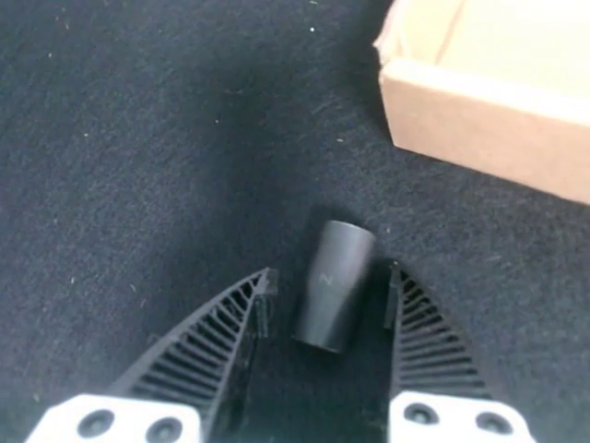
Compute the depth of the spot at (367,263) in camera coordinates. 5.6 inches
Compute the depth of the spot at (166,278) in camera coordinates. 6.8 inches
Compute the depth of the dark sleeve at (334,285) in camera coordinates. 5.5 inches
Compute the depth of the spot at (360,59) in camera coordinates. 6.9 inches
